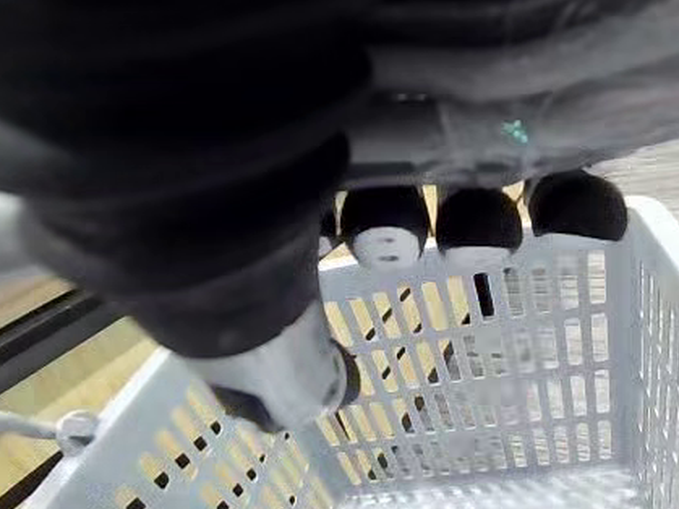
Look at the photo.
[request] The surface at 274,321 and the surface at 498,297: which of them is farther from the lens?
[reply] the surface at 498,297
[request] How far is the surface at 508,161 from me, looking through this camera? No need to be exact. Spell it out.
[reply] three inches
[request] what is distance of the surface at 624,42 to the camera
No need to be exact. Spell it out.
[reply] two inches
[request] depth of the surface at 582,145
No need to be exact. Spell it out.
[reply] three inches
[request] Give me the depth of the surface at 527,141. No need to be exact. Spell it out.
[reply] three inches
